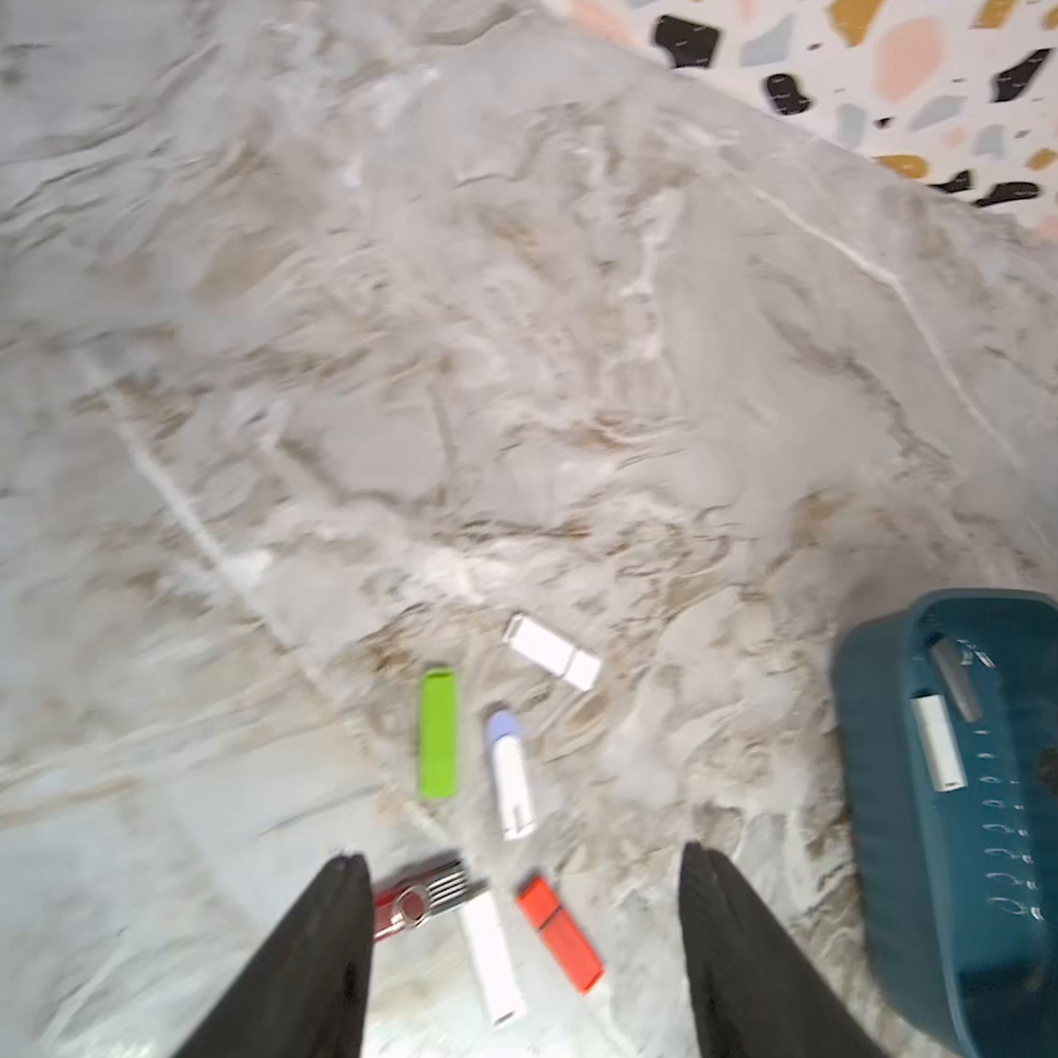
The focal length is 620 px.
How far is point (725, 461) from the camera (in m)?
0.417
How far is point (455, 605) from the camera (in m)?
0.340
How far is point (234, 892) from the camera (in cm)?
27.9
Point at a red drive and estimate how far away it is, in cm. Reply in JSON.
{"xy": [536, 899], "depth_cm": 31.1}
